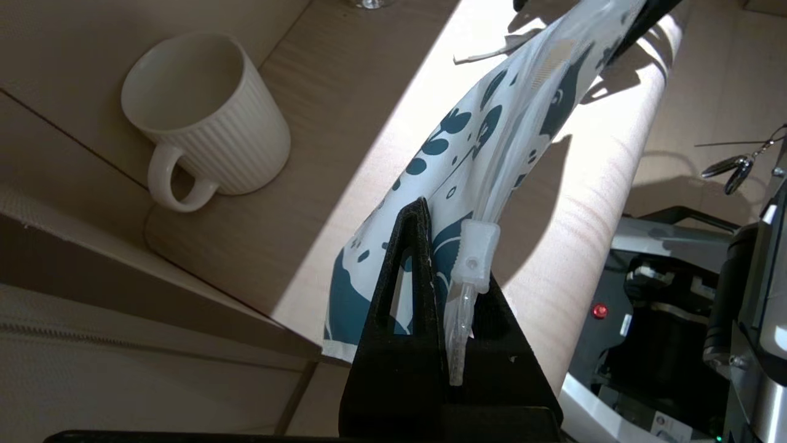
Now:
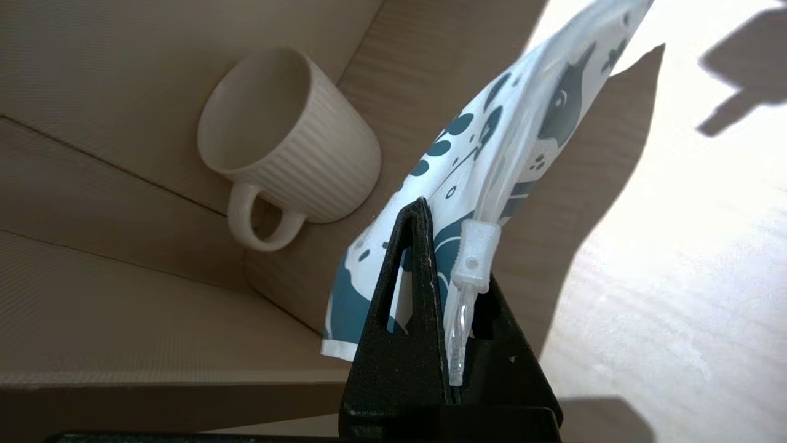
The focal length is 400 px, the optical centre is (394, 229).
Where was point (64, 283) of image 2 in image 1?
[15, 199]
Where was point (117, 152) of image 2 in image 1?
[36, 96]
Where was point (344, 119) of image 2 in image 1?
[266, 104]
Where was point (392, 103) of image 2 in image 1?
[303, 100]
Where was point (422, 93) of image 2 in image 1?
[330, 96]
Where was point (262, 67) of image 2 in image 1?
[193, 47]
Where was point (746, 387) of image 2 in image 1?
[533, 318]
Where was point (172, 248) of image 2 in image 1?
[77, 200]
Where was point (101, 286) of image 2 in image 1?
[42, 209]
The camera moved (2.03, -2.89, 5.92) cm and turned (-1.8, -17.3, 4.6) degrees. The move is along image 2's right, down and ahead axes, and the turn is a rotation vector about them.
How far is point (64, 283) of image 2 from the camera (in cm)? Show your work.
In image 1: (15, 199)
Lens distortion: small
With the camera's turn undone = (15, 199) rotated by (1.8, 17.3, -4.6) degrees = (196, 214)
Shift in x = 196 - 64 = 132 px
Pixels from centre = 196 - 394 = -198 px
Depth = (focal length * move right - pixels from centre * move ahead) / shift = (400 * 2.03 - (-198) * 5.92) / 132 = (812 - (-1172.16)) / 132 = 1984.16 / 132 = 15.0 cm
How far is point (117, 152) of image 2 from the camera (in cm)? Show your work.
In image 1: (36, 96)
Lens distortion: small
With the camera's turn undone = (36, 96) rotated by (1.8, 17.3, -4.6) degrees = (202, 128)
Shift in x = 202 - 117 = 85 px
Pixels from centre = 202 - 394 = -192 px
Depth = (focal length * move right - pixels from centre * move ahead) / shift = (400 * 2.03 - (-192) * 5.92) / 85 = (812 - (-1136.64)) / 85 = 1948.64 / 85 = 22.9 cm
